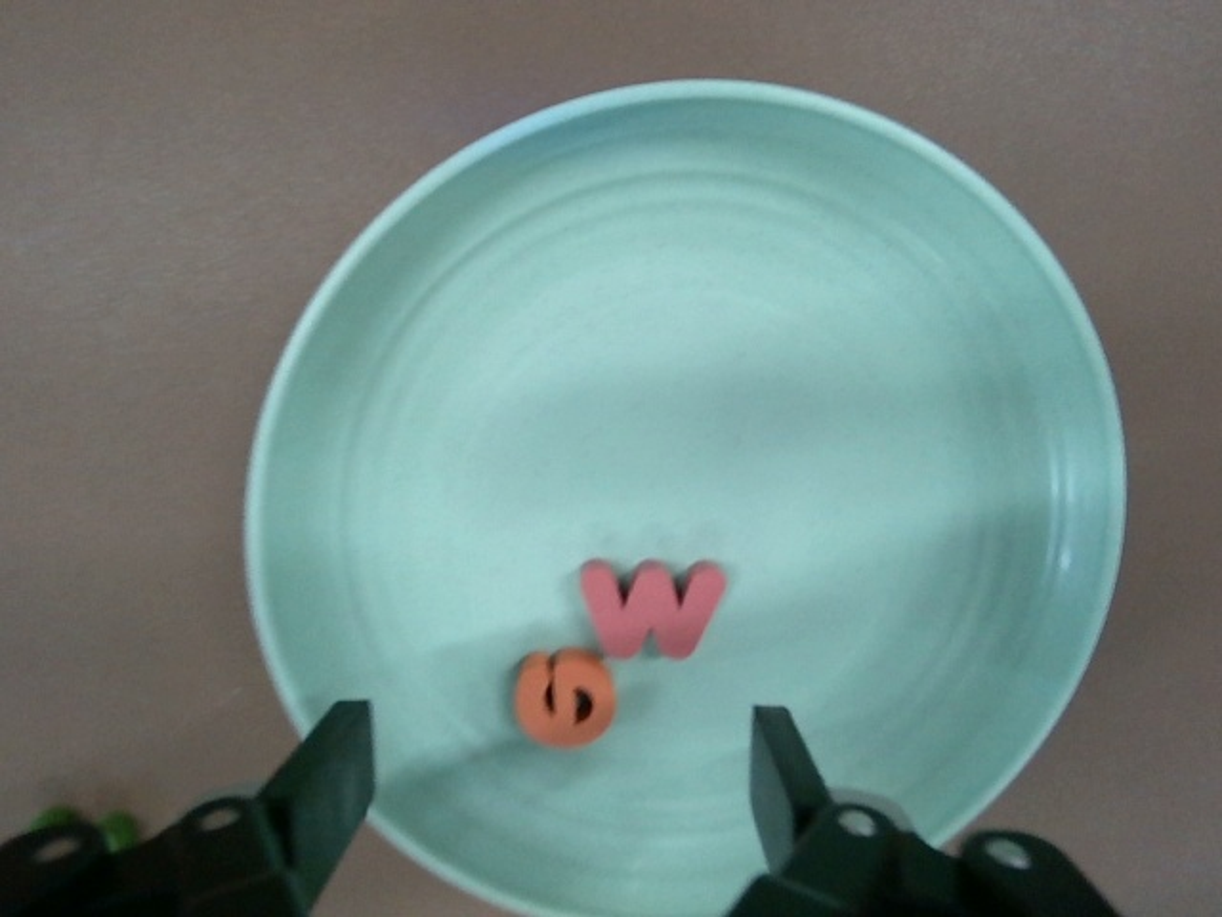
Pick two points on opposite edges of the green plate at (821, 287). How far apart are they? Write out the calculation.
Real size ≈ 19.5 cm
Edges: (258, 631), (1106, 361)
Apparent size = √((1106 − 258)² + (631 − 361)²) = 890 px
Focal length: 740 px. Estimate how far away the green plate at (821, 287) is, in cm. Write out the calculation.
Depth = focal length × real size / apparent size = 740 × 19.5 / 890 = 16.2 cm
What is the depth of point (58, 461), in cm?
17.9
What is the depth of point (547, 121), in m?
0.143
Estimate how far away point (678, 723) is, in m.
0.197
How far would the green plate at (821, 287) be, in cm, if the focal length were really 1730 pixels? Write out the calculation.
Depth = focal length × real size / apparent size = 1730 × 19.5 / 890 = 37.9 cm
